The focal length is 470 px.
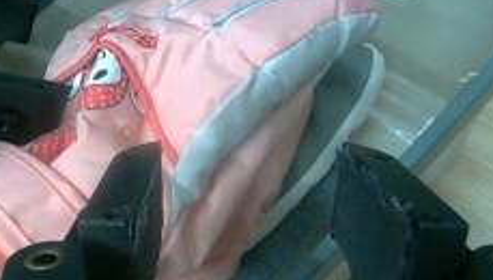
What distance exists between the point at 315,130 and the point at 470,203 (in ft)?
0.25

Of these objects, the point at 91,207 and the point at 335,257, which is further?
the point at 335,257

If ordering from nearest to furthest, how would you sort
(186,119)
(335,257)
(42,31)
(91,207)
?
1. (91,207)
2. (335,257)
3. (186,119)
4. (42,31)

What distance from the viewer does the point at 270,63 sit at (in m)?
0.16

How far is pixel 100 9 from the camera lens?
251 millimetres

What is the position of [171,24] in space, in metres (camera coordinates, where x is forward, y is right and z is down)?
(0.169, -0.027, -0.041)

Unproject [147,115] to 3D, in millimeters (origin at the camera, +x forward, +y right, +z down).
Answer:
(156, -34, -8)

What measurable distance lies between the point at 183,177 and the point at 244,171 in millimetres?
29

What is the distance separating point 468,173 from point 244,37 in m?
0.13

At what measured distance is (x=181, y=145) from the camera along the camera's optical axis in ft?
0.47

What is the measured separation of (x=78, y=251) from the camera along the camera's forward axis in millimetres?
69

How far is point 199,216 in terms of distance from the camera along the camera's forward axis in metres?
0.15

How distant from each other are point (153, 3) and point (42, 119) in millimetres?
66

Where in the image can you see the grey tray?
[491,42]

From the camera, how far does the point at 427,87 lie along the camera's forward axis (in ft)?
0.79

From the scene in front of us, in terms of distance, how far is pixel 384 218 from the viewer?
8.4 centimetres

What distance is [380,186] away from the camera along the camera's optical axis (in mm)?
86

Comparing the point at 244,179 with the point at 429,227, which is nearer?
the point at 429,227
